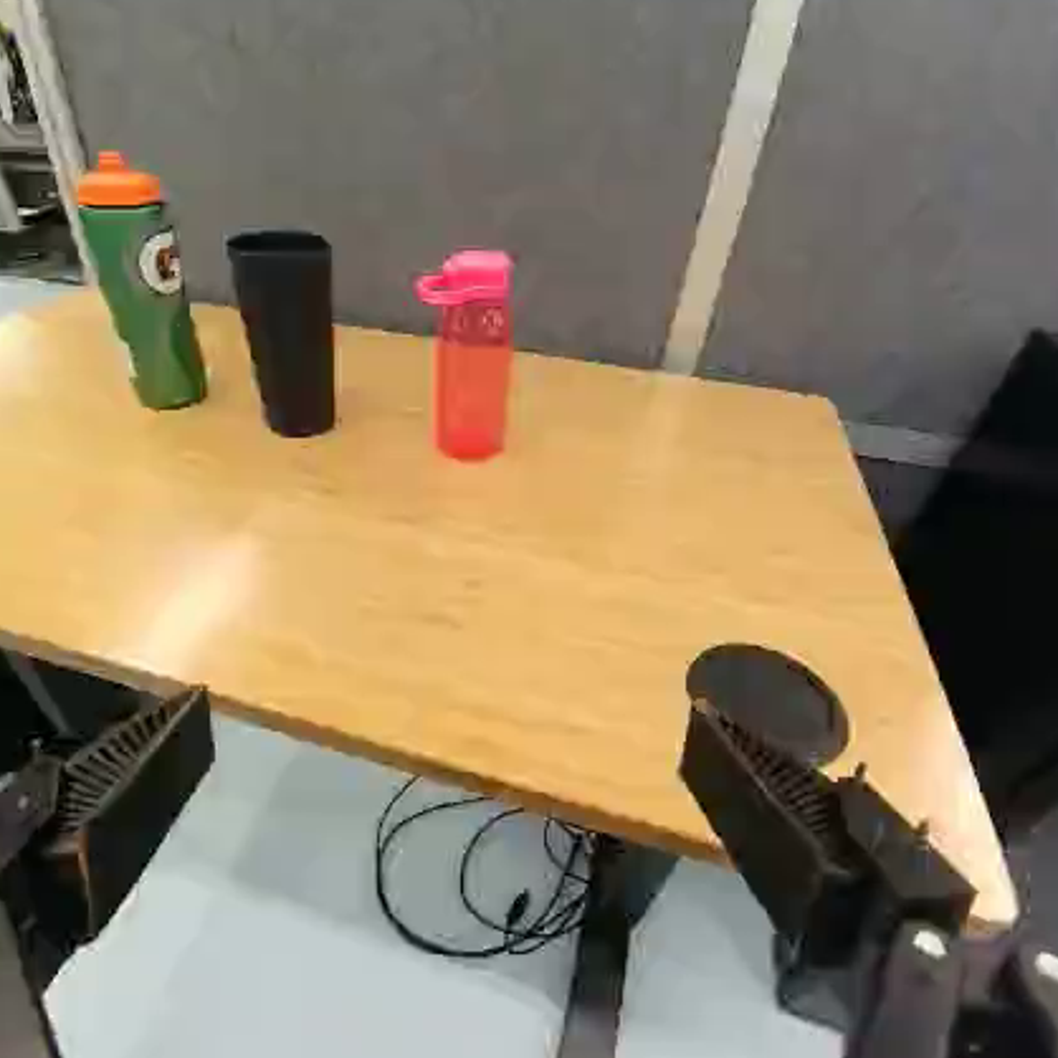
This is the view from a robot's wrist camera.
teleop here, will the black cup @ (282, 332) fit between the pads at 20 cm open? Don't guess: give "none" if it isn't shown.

Yep

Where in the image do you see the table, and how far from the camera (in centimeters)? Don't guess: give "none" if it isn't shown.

(375, 550), 47.8 cm

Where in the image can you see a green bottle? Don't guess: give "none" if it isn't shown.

(143, 289)

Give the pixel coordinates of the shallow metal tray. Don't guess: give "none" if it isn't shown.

none

